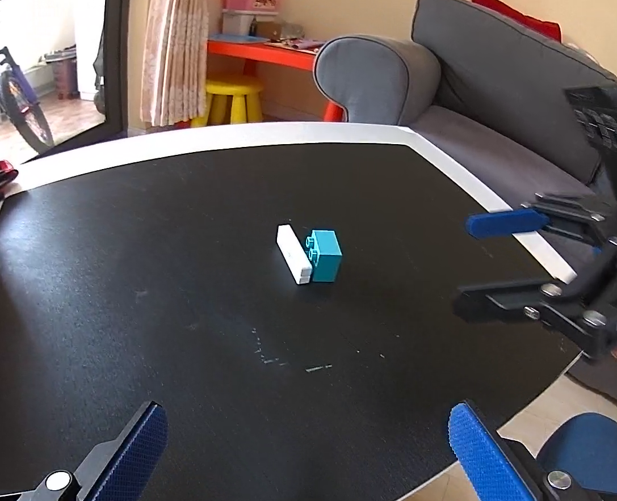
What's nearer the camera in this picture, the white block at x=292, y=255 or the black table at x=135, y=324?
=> The black table, it seems.
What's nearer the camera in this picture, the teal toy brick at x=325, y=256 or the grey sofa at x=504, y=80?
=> The teal toy brick, it seems.
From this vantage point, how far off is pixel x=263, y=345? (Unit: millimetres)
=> Close to 236 mm.
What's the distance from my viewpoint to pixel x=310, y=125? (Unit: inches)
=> Roughly 23.0 in from the viewpoint.
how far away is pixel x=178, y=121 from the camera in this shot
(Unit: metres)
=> Roughly 1.332 m.
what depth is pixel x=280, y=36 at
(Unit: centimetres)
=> It's 134.8 cm away.
